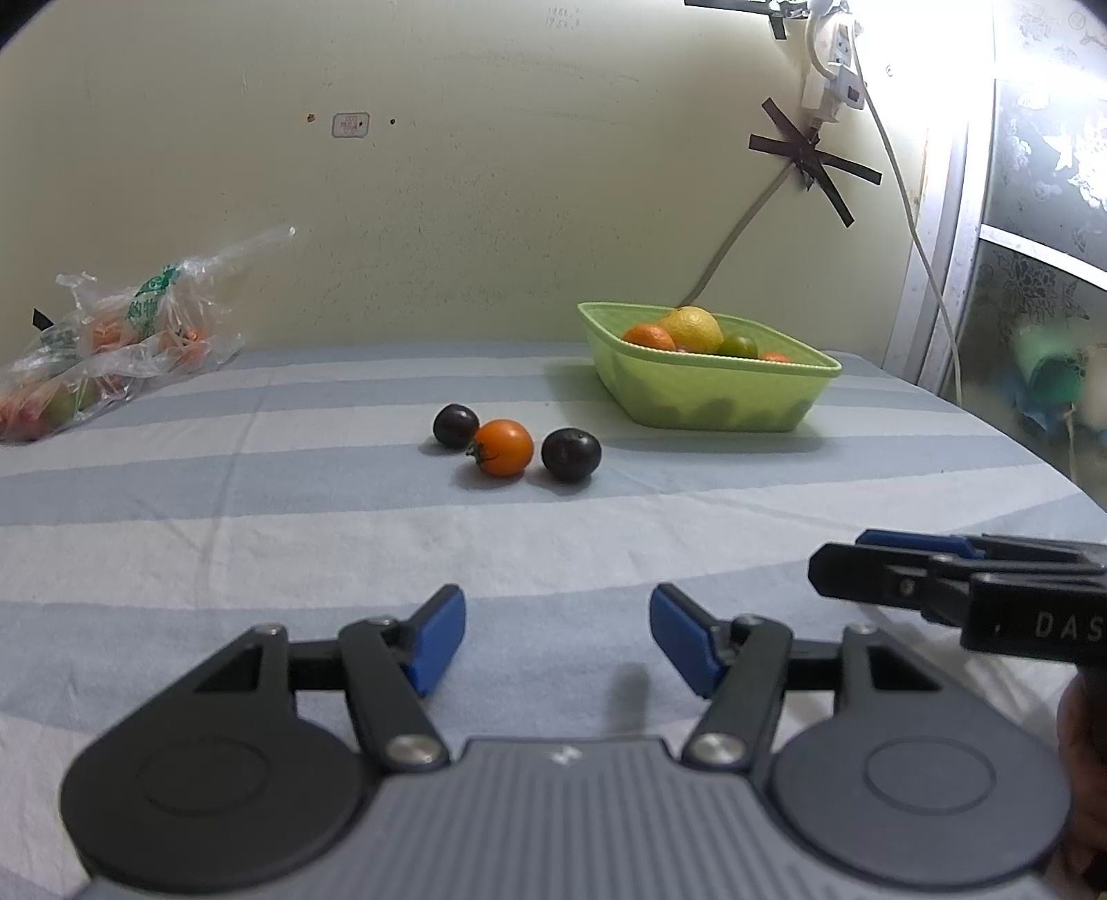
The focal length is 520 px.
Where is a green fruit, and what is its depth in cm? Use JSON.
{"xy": [735, 345], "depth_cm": 34.8}
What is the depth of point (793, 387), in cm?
31.1
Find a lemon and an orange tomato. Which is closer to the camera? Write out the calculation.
Lemon: pixel (693, 329), depth ≈ 34.9 cm
Orange tomato: pixel (501, 448), depth ≈ 24.6 cm
Depths: 24.6 < 34.9
Closer: orange tomato
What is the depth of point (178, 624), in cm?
14.4
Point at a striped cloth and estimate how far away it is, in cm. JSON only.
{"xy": [286, 489], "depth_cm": 22.6}
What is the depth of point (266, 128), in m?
0.33
